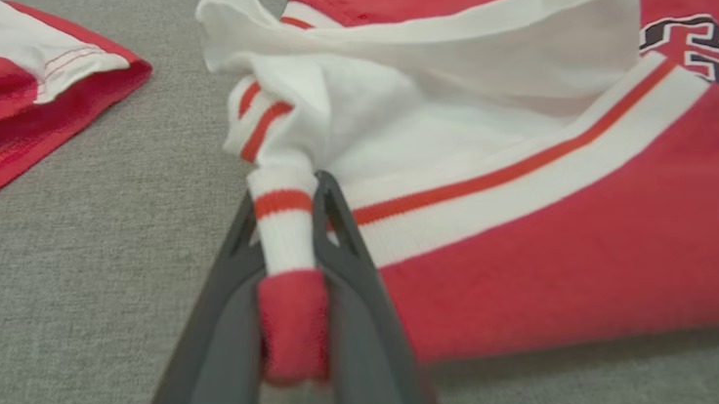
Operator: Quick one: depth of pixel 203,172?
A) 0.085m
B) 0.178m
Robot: B
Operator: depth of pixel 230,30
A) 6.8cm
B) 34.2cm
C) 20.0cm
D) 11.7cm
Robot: D
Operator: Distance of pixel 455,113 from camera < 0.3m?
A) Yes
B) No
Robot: A
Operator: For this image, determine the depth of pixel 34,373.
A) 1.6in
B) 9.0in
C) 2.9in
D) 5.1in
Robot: D
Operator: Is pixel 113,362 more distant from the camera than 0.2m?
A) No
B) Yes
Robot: A
